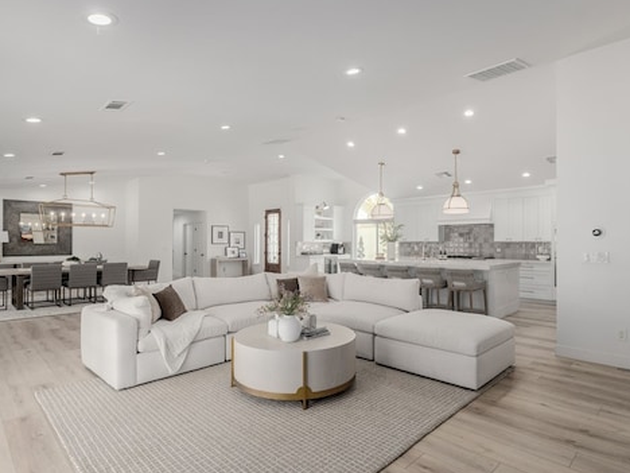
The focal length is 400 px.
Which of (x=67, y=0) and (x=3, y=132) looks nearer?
(x=67, y=0)

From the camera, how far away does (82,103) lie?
3882 millimetres

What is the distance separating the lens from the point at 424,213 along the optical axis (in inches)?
393

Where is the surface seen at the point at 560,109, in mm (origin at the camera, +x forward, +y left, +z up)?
(4322, -2658, 1364)

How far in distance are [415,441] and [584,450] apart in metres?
1.03

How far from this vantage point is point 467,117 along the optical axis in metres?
6.29

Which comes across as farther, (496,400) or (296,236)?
(296,236)

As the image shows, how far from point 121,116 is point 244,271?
325 inches

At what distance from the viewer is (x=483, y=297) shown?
6.25 meters

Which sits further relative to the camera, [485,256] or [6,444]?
[485,256]

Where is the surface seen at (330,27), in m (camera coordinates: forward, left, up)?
(2.83, -0.11, 1.45)

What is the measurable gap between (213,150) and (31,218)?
605 centimetres

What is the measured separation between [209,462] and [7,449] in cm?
132

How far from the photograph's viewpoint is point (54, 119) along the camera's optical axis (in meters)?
4.26

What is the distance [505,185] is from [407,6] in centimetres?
678

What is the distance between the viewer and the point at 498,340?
144 inches

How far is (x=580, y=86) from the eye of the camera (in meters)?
4.17

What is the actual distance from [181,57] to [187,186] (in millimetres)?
8594

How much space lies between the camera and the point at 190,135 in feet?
19.1

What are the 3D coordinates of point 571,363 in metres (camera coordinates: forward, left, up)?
(4.08, -2.67, -1.32)

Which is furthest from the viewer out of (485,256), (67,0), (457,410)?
(485,256)

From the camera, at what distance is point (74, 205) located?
10123 mm

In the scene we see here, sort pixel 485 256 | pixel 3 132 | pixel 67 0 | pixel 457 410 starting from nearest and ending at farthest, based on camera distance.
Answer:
pixel 67 0
pixel 457 410
pixel 3 132
pixel 485 256
